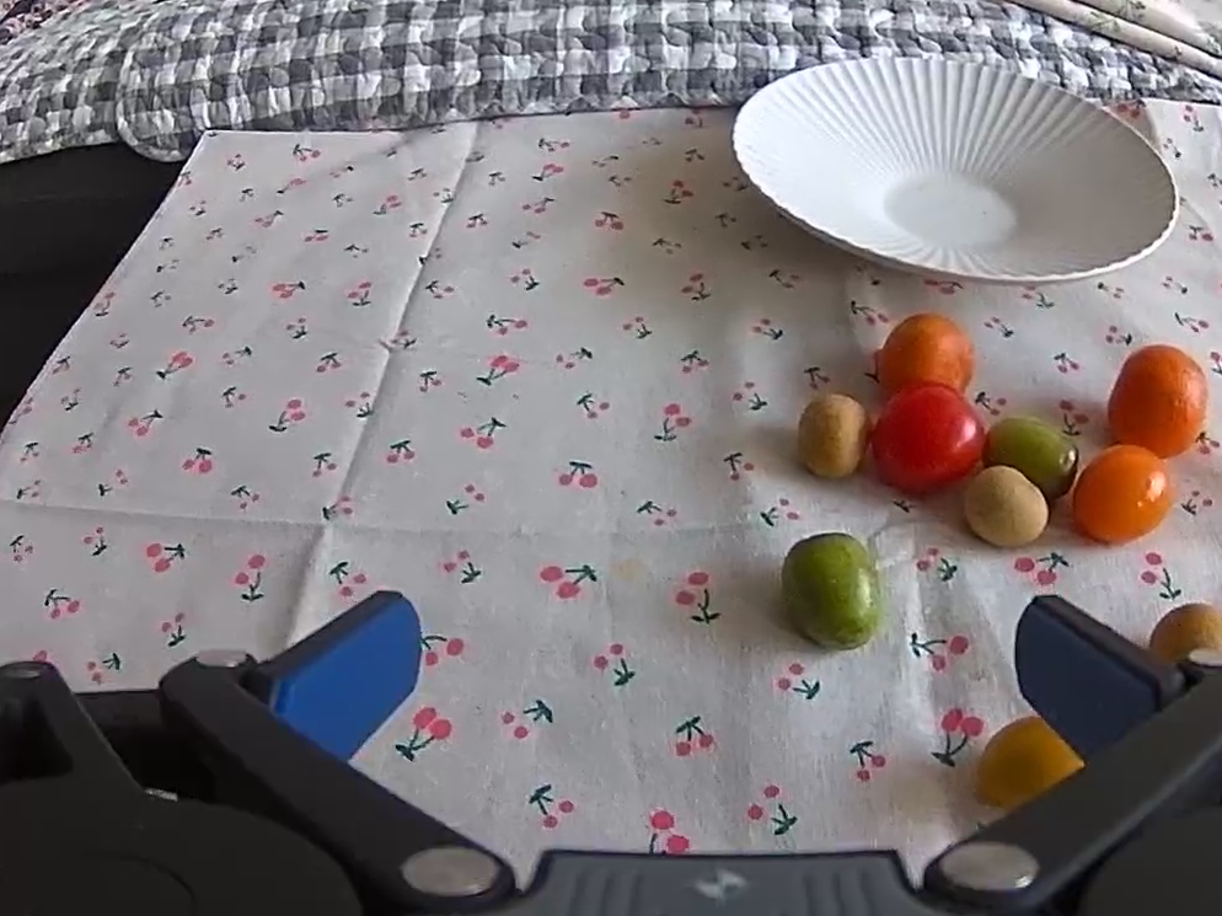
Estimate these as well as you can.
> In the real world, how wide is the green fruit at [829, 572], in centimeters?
2.8
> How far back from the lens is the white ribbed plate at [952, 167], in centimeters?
46.7
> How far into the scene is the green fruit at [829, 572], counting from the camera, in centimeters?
25.9
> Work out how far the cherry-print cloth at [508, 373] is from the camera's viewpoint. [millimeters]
363
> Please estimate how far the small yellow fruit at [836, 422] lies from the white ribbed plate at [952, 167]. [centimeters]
22.2
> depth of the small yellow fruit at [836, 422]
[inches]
12.1
